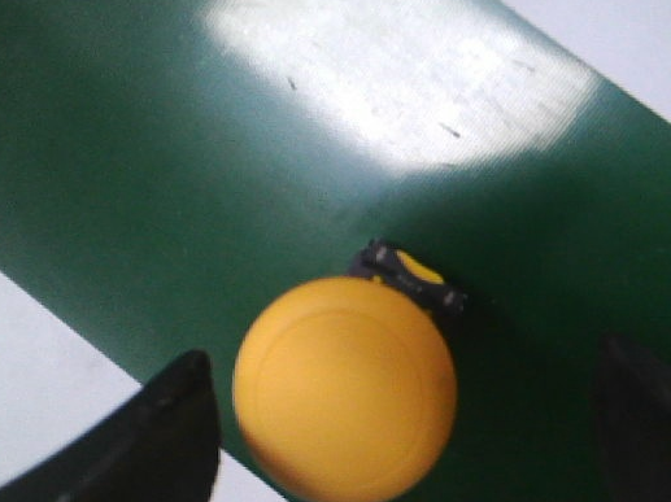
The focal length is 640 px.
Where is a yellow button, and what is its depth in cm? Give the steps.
Position in the image: (344, 375)
Edges: (234, 393), (456, 393)
Span in the image = 456 - 234 = 222 px
Actual span: about 3.7 cm
Depth = focal length * actual span / span in the image = 640 * 3.7 / 222 = 10.7 cm
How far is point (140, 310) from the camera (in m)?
0.188
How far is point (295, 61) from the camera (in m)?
0.181
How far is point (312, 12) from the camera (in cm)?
18.1
